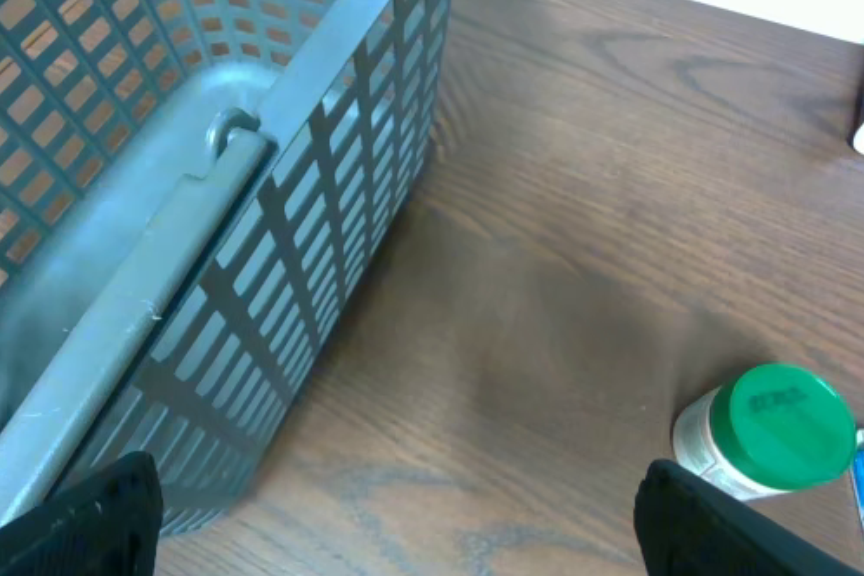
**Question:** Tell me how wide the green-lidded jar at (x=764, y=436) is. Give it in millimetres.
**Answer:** 66

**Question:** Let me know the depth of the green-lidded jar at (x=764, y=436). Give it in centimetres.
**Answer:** 29.7

